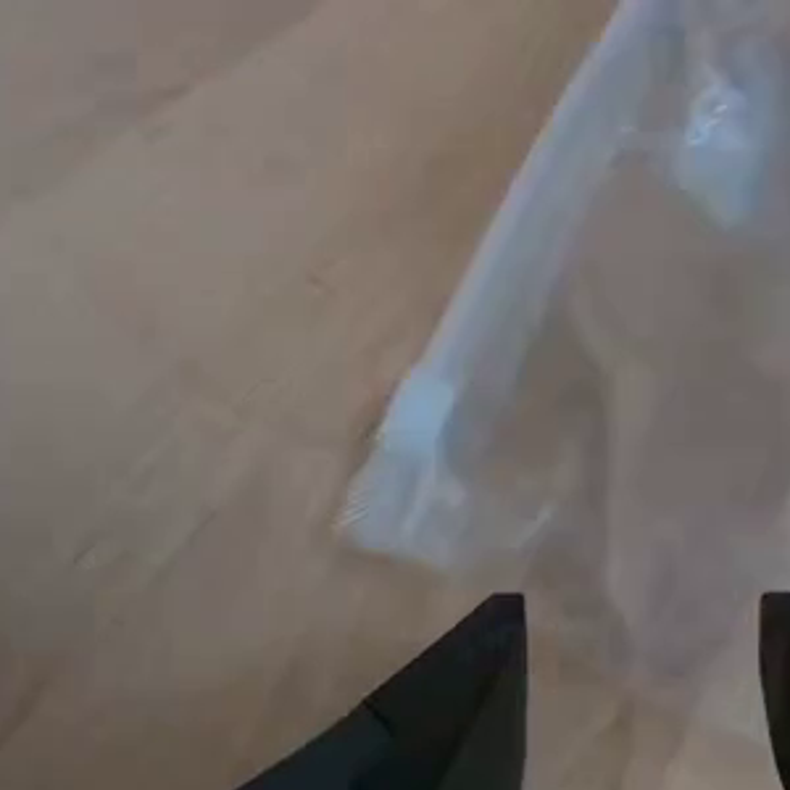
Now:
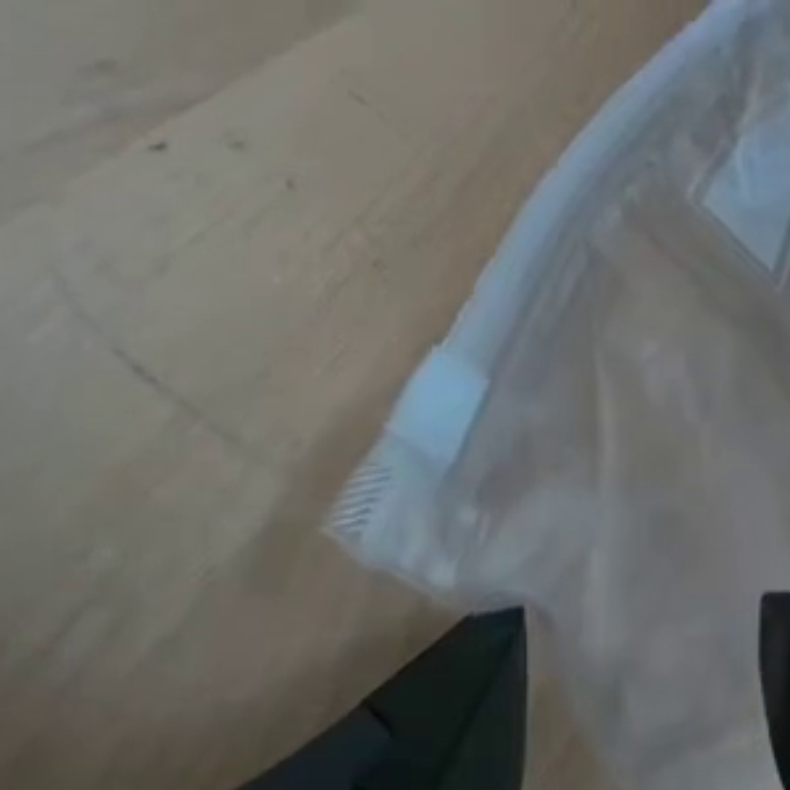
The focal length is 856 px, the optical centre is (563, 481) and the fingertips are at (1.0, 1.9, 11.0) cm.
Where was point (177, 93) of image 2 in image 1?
[166, 82]
